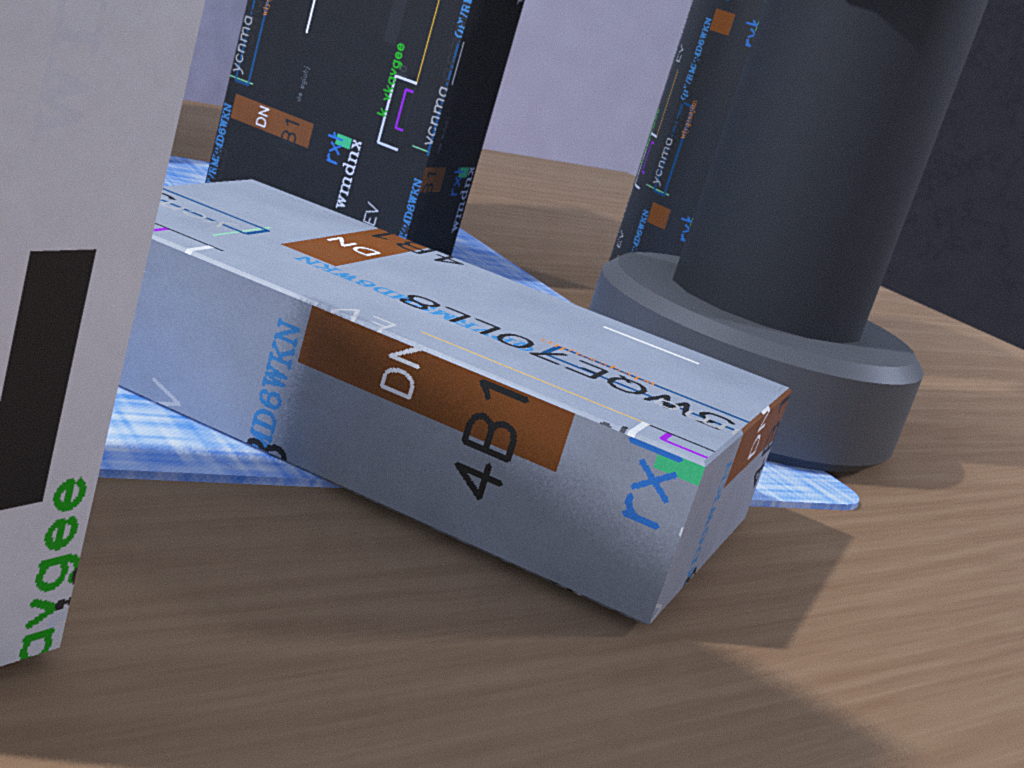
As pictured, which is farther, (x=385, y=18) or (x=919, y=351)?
(x=919, y=351)

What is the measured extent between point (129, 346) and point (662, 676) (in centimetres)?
14.4

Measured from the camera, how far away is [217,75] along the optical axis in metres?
3.909

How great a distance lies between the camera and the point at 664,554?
0.295 metres

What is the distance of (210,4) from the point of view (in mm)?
3786

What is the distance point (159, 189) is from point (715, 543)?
7.15 inches

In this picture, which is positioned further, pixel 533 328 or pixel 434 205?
pixel 434 205

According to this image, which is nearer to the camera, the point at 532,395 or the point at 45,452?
the point at 45,452

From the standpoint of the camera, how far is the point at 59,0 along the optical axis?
0.587 ft

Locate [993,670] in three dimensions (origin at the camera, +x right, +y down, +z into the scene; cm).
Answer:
(11.1, 6.6, 33.7)

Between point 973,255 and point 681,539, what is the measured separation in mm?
3406

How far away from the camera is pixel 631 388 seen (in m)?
0.324

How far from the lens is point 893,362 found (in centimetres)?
44.7

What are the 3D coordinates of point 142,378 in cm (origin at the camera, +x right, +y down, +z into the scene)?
(-8.5, -0.1, 33.6)

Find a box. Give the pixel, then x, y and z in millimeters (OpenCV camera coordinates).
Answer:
(449, 392), at (-13, 2, 307)

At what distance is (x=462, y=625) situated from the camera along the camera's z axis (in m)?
0.281

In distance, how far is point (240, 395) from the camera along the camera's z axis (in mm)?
327

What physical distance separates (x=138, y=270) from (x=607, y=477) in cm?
12.0
